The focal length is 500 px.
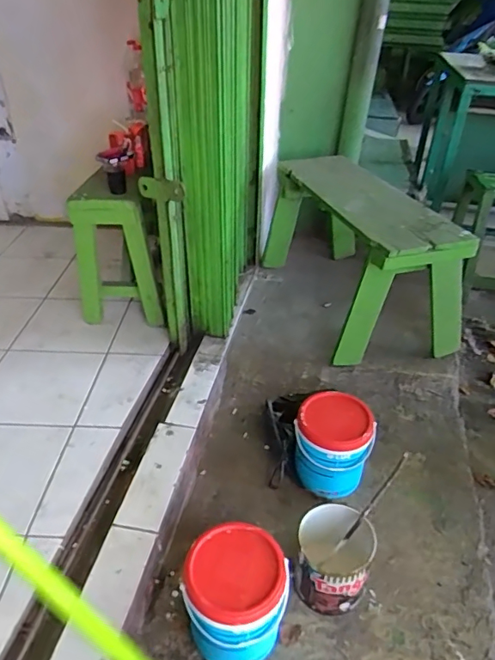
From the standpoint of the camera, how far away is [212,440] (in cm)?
133.2

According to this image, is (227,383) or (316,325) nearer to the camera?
(227,383)

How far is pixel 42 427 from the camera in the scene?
47.98 inches

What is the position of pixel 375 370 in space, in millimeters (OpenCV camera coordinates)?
(386, 123, 1501)

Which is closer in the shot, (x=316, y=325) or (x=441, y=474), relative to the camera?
(x=441, y=474)

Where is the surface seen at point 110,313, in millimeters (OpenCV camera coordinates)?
(-443, -54, 1615)

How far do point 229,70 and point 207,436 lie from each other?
96.8cm

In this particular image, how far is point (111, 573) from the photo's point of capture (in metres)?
0.955

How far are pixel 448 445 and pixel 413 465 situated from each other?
6.02 inches

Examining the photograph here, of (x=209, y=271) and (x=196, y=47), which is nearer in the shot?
(x=196, y=47)

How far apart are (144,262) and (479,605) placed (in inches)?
46.29

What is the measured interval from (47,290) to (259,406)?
890 mm

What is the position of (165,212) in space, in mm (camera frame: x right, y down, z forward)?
(-207, -295, 1257)

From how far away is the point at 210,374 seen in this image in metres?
1.440

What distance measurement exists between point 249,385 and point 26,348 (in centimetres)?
66.6

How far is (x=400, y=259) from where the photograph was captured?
127.1 cm

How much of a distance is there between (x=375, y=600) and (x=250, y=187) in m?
1.332

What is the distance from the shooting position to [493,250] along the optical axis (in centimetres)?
234.5

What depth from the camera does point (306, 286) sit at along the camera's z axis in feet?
5.927

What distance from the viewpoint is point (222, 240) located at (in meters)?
1.415

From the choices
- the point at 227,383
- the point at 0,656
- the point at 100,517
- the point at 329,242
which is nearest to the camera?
the point at 0,656

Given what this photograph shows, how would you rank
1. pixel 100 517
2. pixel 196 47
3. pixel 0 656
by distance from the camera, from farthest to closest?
pixel 196 47 > pixel 100 517 > pixel 0 656

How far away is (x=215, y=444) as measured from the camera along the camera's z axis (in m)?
1.323
